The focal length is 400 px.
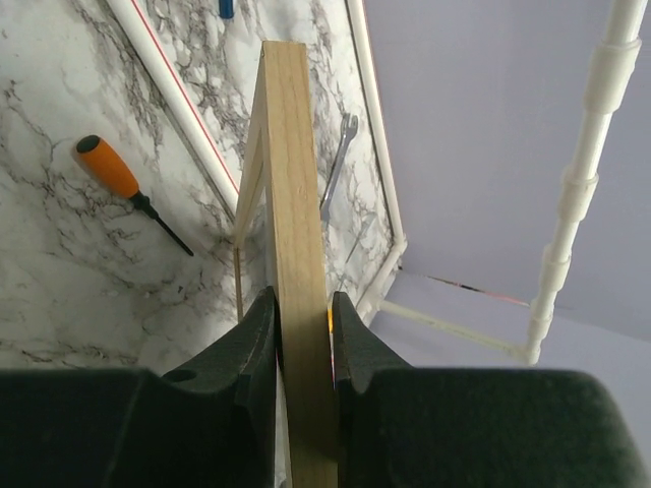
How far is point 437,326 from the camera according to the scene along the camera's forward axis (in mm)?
881

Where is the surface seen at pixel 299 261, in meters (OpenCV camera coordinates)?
(-0.009, 0.004, 0.128)

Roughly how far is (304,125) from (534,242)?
2.817 feet

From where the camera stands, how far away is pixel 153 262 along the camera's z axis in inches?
17.76

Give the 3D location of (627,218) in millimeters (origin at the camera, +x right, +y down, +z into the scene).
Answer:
(527, -55, 696)

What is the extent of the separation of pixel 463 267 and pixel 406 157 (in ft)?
1.208

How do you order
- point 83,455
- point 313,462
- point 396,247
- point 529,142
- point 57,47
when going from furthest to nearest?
point 396,247, point 529,142, point 57,47, point 313,462, point 83,455

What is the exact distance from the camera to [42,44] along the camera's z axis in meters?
0.314

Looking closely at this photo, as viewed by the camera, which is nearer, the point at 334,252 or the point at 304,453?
the point at 304,453

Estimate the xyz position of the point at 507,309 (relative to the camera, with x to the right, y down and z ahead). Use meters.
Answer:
(0.464, 0.158, 1.034)

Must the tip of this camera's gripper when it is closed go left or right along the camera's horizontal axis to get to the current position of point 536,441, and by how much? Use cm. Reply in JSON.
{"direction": "right", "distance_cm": 2.3}

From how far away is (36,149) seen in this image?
0.328 meters

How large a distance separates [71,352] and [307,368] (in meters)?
0.382

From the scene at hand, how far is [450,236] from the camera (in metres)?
0.982

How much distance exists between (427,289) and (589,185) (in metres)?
0.712

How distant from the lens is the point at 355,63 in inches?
27.55

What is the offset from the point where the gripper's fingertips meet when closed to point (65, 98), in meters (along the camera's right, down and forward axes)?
(-0.218, -0.148, 0.187)

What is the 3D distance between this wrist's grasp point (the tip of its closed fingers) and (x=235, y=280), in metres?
0.433

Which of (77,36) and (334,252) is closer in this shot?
(77,36)

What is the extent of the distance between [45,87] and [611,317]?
109.7 cm

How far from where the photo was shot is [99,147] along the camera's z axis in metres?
0.344

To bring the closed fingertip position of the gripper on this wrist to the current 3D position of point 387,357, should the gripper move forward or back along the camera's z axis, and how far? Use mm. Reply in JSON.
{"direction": "back", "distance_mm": 64}

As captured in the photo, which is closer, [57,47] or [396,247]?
[57,47]

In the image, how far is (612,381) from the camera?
34.29 inches

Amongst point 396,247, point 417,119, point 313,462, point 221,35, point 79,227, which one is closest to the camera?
point 313,462

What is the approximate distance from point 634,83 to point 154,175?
24.93 inches

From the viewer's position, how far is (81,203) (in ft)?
1.213
